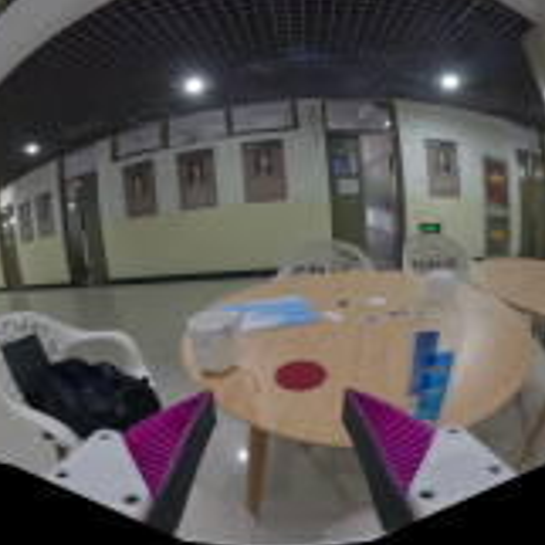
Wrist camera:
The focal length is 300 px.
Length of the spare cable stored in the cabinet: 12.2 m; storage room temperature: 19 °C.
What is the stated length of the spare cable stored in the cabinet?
The stated length of the spare cable is 12.2 m.
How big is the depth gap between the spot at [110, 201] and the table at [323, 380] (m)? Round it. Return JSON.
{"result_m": 3.6}
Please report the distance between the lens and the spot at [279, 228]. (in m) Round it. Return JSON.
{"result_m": 4.1}
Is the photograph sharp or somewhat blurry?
The photograph is somewhat blurry, with little fine detail visible.
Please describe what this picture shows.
The picture shows a wide-angle indoor view of a round wooden table holding a white mug, a dark red disc, blue packets and other small items, with white chairs around it, framed portraits on the wall behind and two gripper fingers in the foreground.
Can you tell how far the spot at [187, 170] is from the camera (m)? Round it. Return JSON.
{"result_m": 3.9}
